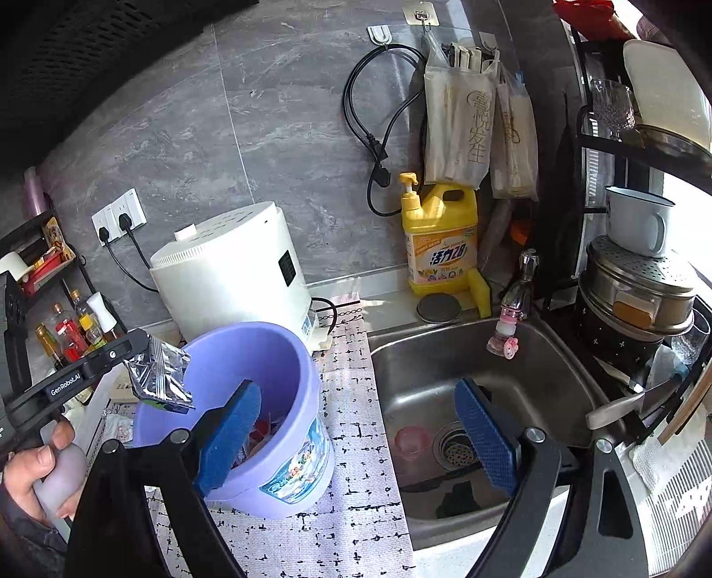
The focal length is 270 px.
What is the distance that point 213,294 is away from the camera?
30.6 centimetres

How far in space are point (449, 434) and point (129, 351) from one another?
0.499m

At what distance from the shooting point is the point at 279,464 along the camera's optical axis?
15.7 cm

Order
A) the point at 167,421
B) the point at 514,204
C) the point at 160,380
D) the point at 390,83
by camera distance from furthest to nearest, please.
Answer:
the point at 514,204, the point at 390,83, the point at 167,421, the point at 160,380

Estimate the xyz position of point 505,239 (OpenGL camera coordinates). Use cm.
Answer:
(31.0, 13.6, -49.6)

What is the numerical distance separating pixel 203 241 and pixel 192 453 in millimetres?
291

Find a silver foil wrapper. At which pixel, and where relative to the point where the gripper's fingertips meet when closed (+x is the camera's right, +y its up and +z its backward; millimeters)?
(160, 376), offset (-158, -21, -44)

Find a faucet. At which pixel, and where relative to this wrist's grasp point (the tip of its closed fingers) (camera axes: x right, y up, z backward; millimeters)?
(519, 289), offset (234, 59, -215)

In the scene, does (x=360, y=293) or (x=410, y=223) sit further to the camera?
(x=360, y=293)

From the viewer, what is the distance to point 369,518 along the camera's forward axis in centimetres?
22.5

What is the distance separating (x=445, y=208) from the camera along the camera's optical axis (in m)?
0.435

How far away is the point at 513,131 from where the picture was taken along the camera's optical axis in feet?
1.127

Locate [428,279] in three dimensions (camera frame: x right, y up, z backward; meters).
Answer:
(0.138, 0.049, -0.506)

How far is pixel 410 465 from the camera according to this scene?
1.348 feet

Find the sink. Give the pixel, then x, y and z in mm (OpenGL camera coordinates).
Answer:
(556, 369), at (333, -107, -354)

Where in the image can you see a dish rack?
(630, 153)

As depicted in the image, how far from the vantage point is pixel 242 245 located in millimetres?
298

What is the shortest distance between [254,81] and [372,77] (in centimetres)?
21.2

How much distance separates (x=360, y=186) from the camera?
47.7cm

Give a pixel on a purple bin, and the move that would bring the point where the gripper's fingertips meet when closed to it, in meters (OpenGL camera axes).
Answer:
(249, 356), offset (-0.123, -0.023, -0.165)

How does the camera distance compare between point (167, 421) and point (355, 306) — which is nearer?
point (167, 421)

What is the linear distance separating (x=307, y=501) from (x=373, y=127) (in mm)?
560
